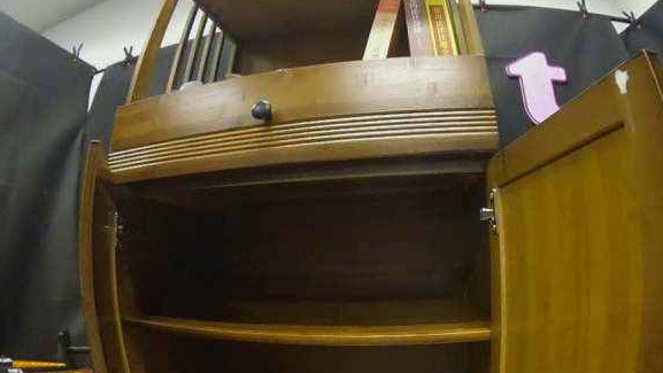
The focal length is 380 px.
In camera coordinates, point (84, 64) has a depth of 1125 mm.
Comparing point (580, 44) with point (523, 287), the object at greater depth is point (580, 44).
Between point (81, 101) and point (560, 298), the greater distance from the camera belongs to point (81, 101).
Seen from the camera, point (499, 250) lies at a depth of 394 mm.
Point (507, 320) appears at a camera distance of 364 mm.
